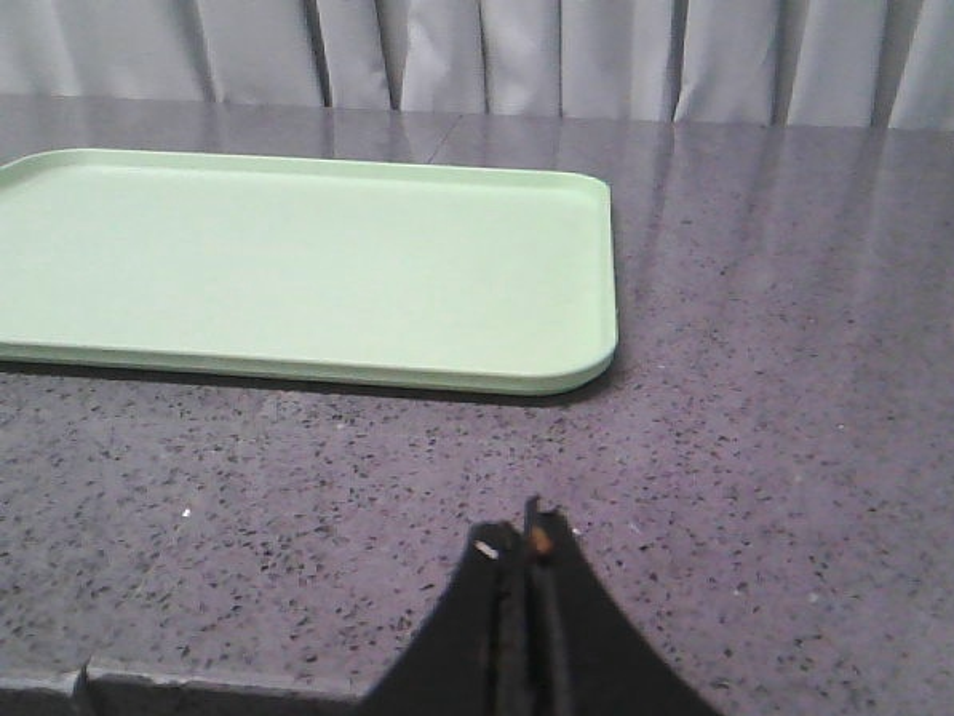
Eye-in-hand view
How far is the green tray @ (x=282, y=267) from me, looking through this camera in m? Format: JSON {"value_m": 0.390}
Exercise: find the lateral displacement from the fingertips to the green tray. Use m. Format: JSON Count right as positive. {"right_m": -0.116}
